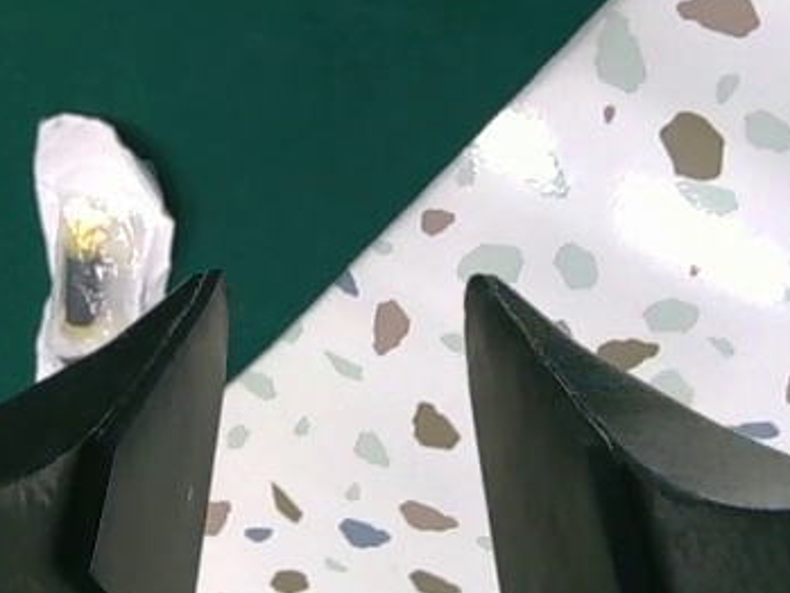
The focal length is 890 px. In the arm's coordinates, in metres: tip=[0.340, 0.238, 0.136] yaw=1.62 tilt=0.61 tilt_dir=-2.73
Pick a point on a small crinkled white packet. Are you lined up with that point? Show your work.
Small crinkled white packet: at (93, 243)
Where the gripper would land if lowered straight down: (448, 126)
Gap right in the image ≈ -0.118 m
Gap up in the image ≈ -0.046 m
Image right, in the arm's axes = (cos(yaw), sin(yaw)) = (cos(1.62), sin(1.62)) = (-0.049, 0.999)
Image up, in the arm's axes = (-sin(yaw), cos(yaw)) = (-0.999, -0.049)
Move = gap right × image right + gap up × image up = -0.118 × (-0.049, 0.999) + (-0.046) × (-0.999, -0.049) = (0.052, -0.116) m
New position = tip + move = (0.340, 0.238) + (0.052, -0.116) = (0.392, 0.122) m
Length of the move = √(0.052² + (-0.116)²) = 0.127 m
Lined up (within 0.02 m)? 0.127 ≥ 0.02, so no
